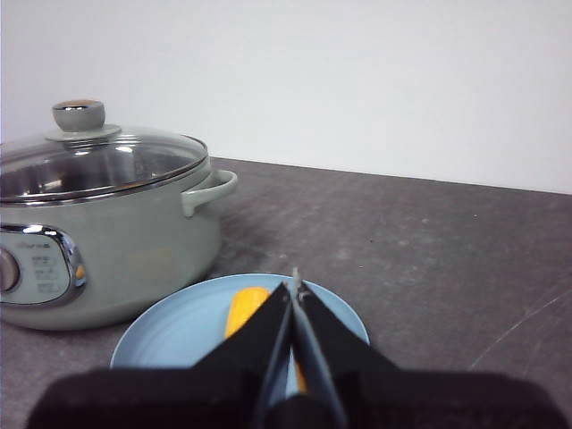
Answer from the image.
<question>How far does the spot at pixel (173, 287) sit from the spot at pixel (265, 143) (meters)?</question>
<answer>0.526</answer>
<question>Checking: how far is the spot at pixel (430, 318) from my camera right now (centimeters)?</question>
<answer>38.6</answer>
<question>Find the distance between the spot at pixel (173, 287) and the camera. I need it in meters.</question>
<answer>0.387</answer>
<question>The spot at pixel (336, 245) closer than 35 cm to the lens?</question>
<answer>nope</answer>
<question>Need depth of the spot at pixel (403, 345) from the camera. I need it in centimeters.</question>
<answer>35.3</answer>
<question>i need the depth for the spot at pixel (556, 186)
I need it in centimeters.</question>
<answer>67.4</answer>
